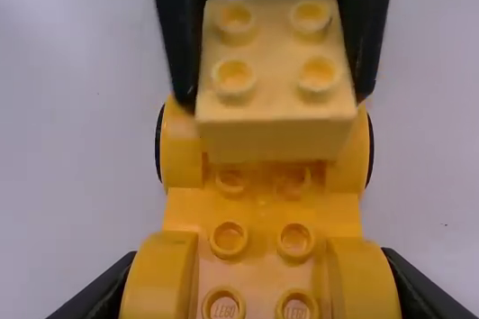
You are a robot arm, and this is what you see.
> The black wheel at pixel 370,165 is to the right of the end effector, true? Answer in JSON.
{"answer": true}
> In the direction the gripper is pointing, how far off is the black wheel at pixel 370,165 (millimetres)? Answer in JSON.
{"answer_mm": 24}
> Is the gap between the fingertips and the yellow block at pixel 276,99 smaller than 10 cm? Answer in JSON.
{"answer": true}
